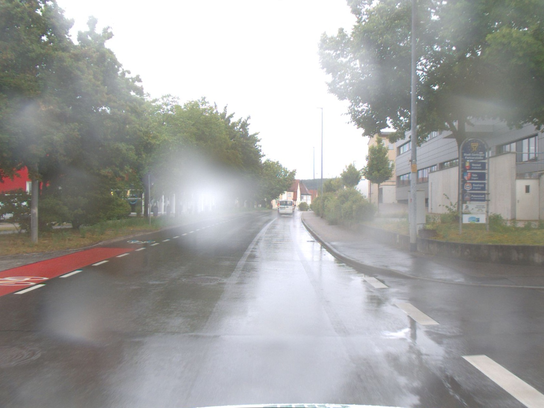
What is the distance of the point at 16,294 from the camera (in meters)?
8.84

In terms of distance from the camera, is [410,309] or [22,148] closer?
[410,309]

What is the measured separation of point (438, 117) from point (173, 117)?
17.1 meters

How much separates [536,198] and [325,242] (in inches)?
604

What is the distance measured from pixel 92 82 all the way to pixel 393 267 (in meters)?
10.1

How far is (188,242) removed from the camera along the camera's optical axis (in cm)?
4245

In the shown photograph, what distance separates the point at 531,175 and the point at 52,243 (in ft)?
80.4

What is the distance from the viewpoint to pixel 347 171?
58.6 m

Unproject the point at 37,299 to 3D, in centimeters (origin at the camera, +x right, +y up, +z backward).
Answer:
(-679, -262, -1597)

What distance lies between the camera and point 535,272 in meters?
10.7

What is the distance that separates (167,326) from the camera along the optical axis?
686 centimetres

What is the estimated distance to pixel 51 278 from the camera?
10704mm

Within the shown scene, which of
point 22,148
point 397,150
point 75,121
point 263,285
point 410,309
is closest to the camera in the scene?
point 410,309

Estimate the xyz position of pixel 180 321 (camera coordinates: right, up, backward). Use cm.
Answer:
(-118, -143, -707)

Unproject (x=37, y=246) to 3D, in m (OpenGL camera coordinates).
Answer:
(-6.72, -1.16, -15.82)

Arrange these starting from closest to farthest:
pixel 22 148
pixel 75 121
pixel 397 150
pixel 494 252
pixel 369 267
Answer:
pixel 494 252 < pixel 369 267 < pixel 22 148 < pixel 75 121 < pixel 397 150

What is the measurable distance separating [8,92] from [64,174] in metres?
7.44

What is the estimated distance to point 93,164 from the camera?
19278 mm

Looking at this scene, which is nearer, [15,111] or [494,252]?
[494,252]

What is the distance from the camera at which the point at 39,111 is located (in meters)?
14.5

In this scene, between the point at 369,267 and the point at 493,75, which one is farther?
the point at 493,75

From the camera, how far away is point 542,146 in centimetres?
3223

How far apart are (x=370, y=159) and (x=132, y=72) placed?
21.4 meters
